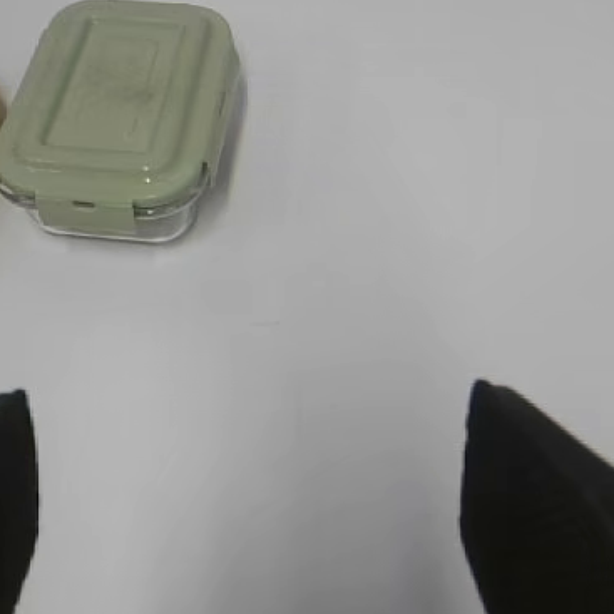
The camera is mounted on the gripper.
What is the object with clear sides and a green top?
A lidded food container
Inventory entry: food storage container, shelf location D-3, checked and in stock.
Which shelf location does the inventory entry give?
D-3
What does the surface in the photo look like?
A plain, smooth white surface
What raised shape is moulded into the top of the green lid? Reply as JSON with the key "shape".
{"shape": "rounded rectangle"}
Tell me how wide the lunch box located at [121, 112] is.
109 mm
